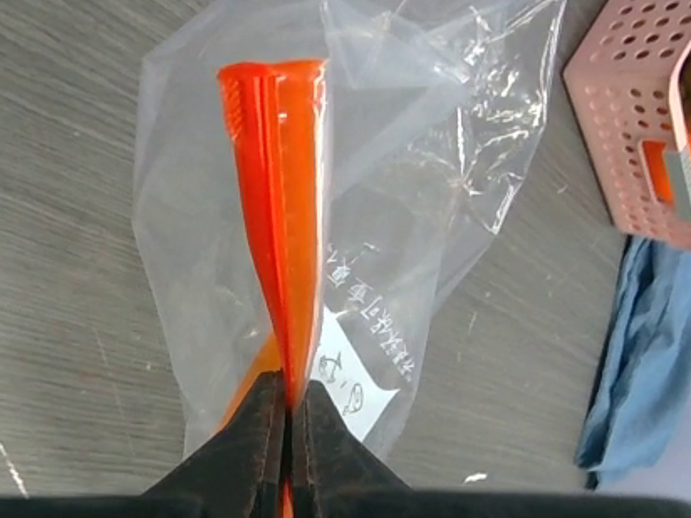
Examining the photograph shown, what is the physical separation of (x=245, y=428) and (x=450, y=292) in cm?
37.0

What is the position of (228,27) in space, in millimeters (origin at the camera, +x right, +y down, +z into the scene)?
(-53, -103, 301)

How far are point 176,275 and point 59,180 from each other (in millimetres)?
67

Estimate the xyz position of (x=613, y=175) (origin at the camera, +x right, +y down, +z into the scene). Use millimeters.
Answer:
(215, -67, 555)

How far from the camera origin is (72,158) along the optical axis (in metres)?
0.263

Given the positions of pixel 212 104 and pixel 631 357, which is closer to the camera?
pixel 212 104

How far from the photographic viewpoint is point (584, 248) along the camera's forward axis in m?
0.595

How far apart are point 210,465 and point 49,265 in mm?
205

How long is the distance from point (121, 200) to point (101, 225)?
14 mm

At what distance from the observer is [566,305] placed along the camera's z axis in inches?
23.47

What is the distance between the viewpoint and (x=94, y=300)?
281 mm

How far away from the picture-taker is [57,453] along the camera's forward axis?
28.2cm

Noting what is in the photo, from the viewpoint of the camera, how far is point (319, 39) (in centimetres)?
33.1

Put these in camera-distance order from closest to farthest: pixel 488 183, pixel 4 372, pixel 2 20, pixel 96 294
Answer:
pixel 2 20 → pixel 4 372 → pixel 96 294 → pixel 488 183

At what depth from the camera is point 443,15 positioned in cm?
40.2

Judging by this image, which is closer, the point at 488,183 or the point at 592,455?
the point at 488,183

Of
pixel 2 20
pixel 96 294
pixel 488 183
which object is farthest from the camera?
pixel 488 183

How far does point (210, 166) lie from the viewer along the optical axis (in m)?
0.294

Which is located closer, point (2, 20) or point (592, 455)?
point (2, 20)

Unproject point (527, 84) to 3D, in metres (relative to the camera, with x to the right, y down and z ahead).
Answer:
(0.126, -0.120, 0.480)

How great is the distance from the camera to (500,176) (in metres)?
0.480

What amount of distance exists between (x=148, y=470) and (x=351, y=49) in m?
0.238

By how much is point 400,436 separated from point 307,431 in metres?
0.371
